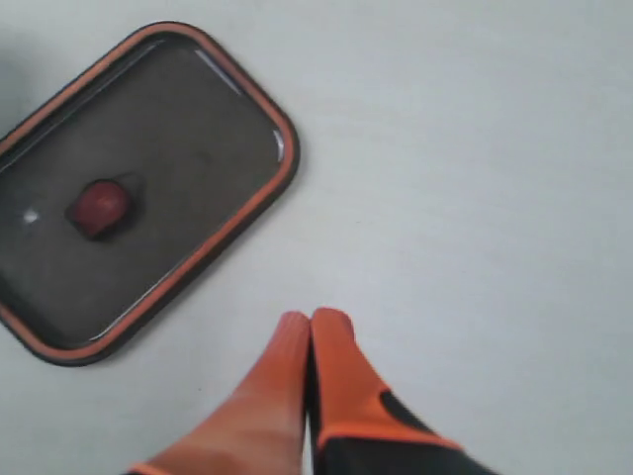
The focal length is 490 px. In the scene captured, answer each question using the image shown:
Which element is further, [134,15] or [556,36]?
[556,36]

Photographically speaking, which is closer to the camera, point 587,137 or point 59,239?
point 59,239

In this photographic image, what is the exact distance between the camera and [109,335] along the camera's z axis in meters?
0.312

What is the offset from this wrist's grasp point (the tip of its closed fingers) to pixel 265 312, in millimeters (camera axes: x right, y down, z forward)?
(-33, 33, 211)

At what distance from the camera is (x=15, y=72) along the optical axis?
0.336 metres

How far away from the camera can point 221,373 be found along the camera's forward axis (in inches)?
12.77

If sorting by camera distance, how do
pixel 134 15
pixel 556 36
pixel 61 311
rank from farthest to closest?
pixel 556 36
pixel 134 15
pixel 61 311

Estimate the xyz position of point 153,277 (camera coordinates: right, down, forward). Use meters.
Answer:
(-0.107, 0.040, 0.326)

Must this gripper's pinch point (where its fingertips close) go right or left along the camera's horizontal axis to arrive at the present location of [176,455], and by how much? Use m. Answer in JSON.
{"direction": "left", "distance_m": 0.017}

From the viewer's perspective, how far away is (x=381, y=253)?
1.127 ft

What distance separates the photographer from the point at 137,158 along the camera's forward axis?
0.336m

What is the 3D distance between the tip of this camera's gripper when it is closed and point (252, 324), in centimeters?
21.8

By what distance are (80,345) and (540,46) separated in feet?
1.279

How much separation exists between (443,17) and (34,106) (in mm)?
300

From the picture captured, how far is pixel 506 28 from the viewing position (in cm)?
37.5

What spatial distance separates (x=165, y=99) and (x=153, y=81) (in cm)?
1.5

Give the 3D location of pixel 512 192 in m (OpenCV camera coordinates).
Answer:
(0.144, -0.018, 0.358)

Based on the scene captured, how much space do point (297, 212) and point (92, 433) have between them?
19.4 cm

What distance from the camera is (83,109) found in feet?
1.105

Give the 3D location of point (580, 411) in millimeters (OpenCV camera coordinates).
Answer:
(184, 135, 342)

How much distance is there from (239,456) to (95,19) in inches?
14.19

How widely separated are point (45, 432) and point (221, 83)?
0.840 ft

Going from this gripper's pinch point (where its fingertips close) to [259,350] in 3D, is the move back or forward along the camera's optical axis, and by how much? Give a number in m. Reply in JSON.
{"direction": "forward", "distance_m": 0.208}

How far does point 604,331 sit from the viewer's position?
0.351 meters

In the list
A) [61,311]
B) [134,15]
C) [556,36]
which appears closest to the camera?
[61,311]

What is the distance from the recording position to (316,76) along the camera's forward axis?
13.99 inches

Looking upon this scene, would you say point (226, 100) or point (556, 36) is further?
point (556, 36)
